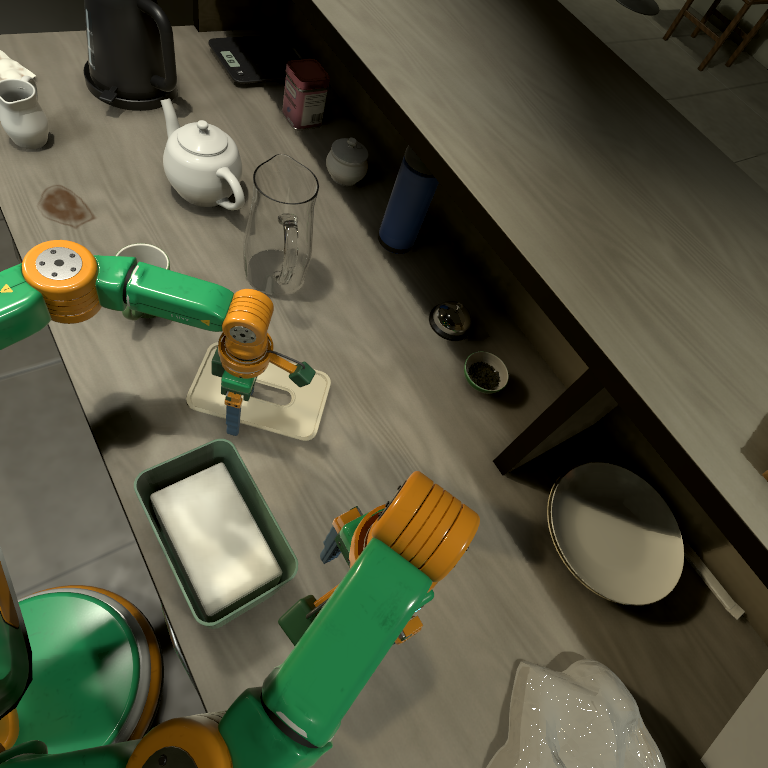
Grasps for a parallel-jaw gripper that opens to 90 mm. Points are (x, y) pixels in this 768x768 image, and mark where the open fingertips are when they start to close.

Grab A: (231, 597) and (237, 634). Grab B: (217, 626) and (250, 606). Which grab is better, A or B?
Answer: A

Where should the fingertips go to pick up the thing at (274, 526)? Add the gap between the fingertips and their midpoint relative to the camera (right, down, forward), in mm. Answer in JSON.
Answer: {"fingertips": [[234, 498], [264, 480]], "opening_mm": 45, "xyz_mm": [-172, 135, 719]}

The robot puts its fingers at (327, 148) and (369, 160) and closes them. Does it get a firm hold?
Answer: Yes

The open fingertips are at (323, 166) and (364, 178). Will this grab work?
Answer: No

